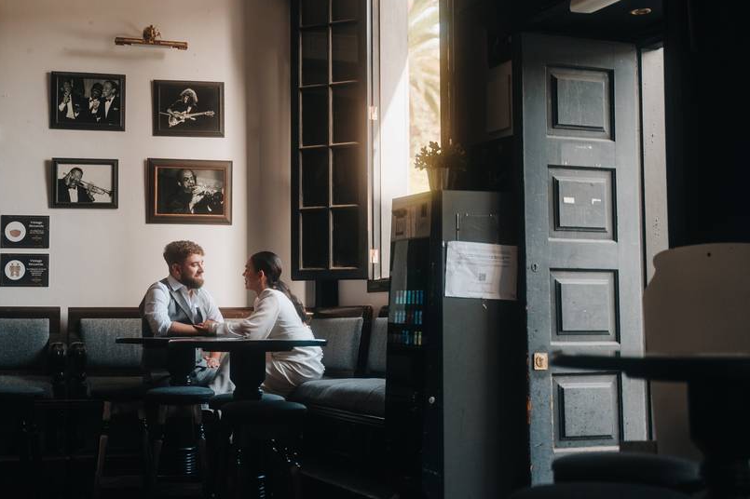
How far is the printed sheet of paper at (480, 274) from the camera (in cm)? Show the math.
Edge pixels: (444, 270), (516, 270)
True size ≈ 33.0 cm
Apparent size = 516 − 444 = 72 px
Focal length ≈ 1010 px
Distance = focal length × true size ÷ apparent size = 1010 × 33.0 ÷ 72 = 462.9 cm
